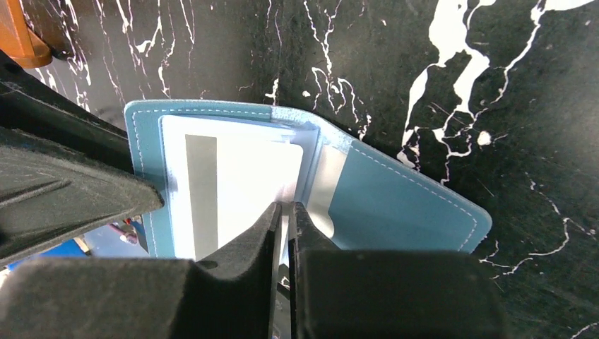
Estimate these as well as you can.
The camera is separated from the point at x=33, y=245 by 13 centimetres.
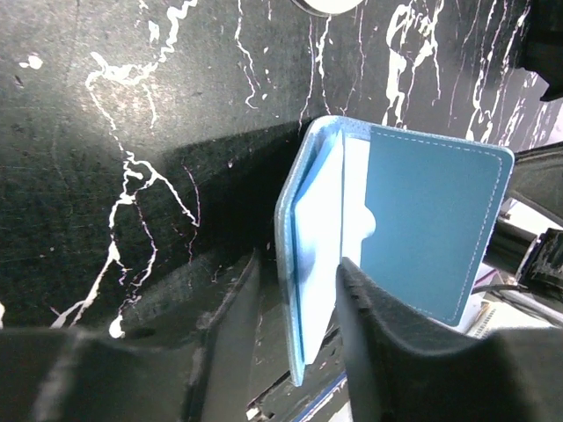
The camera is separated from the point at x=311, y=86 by 16 centimetres.
